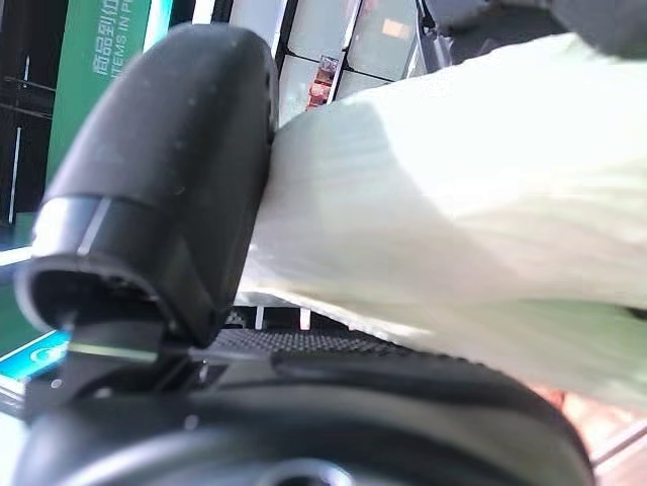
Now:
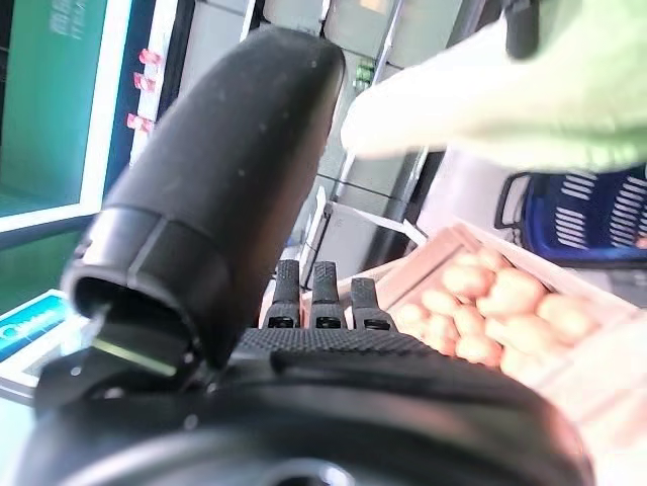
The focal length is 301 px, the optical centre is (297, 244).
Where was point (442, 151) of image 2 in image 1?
hidden
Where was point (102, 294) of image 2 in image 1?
on the gripper
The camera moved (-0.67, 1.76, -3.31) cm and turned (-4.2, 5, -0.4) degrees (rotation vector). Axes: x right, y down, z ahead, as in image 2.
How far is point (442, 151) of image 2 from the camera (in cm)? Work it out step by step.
Match in image 1: hidden, so can't triangulate
Estimated depth: about 186.7 cm
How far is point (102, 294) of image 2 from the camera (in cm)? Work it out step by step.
Match in image 1: it moves with the camera, so can't triangulate
Estimated depth: about 5.4 cm
